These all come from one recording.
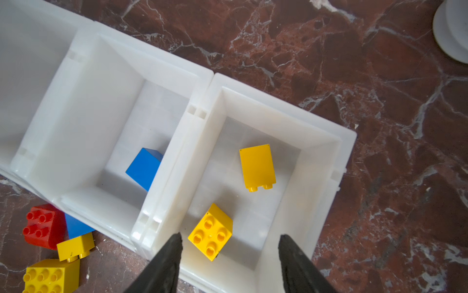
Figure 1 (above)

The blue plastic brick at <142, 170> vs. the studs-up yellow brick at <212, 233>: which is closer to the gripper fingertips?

The studs-up yellow brick

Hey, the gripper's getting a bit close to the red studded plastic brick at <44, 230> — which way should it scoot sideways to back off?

Right

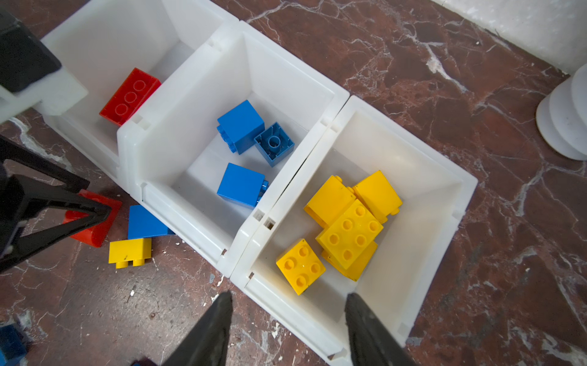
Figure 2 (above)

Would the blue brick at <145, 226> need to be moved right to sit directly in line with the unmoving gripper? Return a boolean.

True

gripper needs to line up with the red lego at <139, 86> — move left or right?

Left

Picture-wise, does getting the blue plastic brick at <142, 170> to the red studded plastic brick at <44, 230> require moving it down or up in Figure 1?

Down

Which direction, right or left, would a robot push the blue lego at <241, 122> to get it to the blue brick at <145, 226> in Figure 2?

Left

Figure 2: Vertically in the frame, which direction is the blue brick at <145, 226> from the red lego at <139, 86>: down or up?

Down

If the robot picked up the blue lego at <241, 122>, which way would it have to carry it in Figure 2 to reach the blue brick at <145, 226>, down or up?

Down

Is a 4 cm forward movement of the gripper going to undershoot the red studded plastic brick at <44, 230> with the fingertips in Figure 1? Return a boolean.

True

